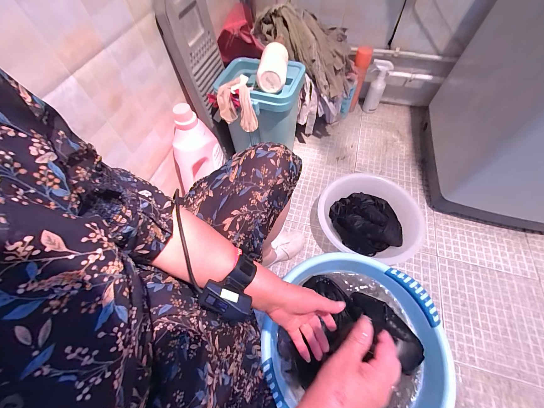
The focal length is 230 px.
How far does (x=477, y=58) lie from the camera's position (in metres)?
0.80

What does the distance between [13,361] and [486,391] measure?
90.6cm

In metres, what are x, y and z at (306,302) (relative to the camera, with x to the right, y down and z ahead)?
(0.056, 0.160, 0.374)

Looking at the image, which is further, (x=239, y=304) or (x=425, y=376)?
(x=425, y=376)

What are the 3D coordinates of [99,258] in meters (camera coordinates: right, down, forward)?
(-0.127, 0.040, 0.171)

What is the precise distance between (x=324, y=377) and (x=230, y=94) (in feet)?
2.08

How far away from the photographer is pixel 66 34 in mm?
380

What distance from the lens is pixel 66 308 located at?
155 mm

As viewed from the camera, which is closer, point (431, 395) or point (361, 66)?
point (431, 395)

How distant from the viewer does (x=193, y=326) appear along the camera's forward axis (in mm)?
322

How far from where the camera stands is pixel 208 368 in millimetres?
309

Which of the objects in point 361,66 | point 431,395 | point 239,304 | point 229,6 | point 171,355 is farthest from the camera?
point 361,66

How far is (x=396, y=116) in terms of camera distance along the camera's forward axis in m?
1.10

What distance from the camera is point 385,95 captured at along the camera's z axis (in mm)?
1120

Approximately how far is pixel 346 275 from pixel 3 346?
63.1 cm

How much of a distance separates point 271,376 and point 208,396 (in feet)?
0.76

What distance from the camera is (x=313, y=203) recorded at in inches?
34.79

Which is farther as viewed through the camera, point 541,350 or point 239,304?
point 541,350

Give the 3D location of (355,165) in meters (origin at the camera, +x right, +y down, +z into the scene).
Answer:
(0.352, -0.162, 0.974)

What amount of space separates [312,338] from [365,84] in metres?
1.10

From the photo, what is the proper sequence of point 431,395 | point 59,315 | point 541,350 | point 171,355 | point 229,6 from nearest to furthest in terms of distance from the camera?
point 59,315, point 171,355, point 431,395, point 541,350, point 229,6

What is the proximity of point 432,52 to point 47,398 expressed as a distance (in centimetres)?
134.1

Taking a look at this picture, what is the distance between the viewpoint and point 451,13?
0.80 metres
